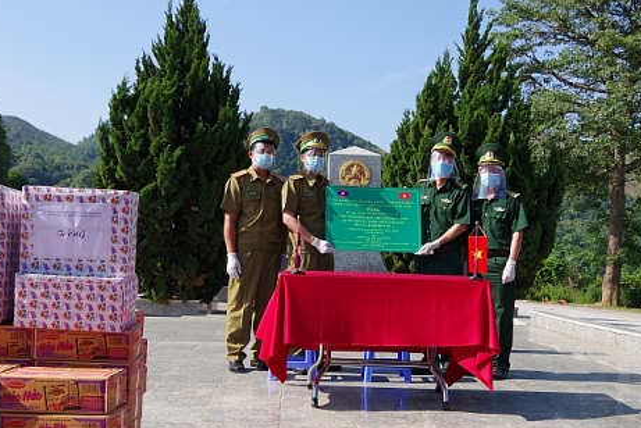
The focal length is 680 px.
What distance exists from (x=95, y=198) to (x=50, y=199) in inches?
7.7

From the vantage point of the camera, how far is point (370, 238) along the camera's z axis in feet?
17.4

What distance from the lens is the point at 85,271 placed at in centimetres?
299

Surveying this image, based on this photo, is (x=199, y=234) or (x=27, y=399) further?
(x=199, y=234)

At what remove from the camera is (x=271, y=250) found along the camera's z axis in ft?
19.3

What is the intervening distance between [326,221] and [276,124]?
57625mm

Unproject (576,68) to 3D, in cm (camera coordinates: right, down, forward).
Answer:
(717, -405, 1947)

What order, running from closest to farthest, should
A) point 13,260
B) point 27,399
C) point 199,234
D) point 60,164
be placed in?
point 27,399, point 13,260, point 199,234, point 60,164

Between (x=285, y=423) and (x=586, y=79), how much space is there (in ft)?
60.3

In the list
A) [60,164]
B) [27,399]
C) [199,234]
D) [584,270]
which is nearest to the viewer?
[27,399]

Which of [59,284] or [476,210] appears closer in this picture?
[59,284]

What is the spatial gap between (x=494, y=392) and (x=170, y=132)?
7.12 meters

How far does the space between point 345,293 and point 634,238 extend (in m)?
18.4

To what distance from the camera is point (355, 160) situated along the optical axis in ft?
29.4

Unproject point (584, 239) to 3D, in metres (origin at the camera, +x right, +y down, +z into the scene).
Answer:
(8.59, 0.85, 22.21)

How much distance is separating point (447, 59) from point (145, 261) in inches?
217

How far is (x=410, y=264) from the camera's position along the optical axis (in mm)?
9626

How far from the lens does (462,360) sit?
4764 mm

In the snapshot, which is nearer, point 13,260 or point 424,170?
point 13,260

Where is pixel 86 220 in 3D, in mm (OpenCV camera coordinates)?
(-1017, 29, 2988)

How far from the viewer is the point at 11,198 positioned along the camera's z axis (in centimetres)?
310

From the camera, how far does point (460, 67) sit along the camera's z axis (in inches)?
383

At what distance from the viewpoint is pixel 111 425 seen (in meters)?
2.55
